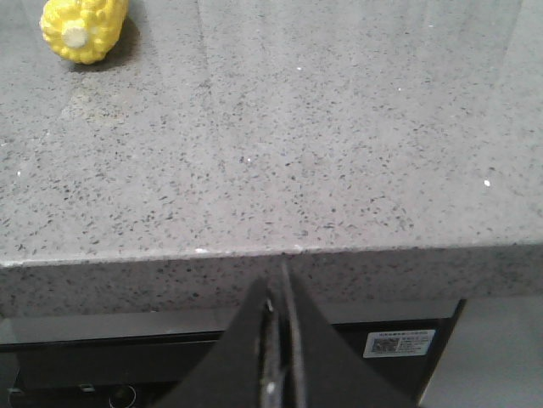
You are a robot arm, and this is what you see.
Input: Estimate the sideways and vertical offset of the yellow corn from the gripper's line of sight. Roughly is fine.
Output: 0.13 m left, then 0.07 m up
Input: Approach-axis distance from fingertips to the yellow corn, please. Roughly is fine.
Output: about 0.20 m
